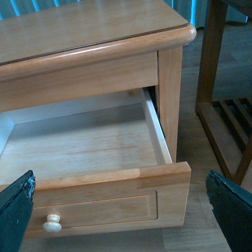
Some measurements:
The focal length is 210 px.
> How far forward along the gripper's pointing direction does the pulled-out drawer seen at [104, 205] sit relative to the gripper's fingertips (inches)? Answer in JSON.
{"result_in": 4.2}
